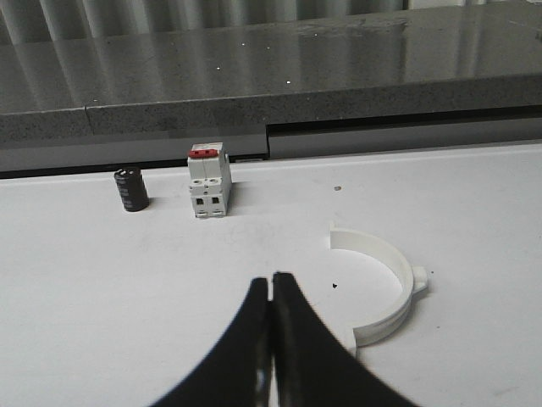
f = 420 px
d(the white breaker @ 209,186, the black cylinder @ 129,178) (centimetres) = 9.9
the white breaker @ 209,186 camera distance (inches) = 17.7
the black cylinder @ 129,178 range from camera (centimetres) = 47.6
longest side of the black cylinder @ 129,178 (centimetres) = 5.2
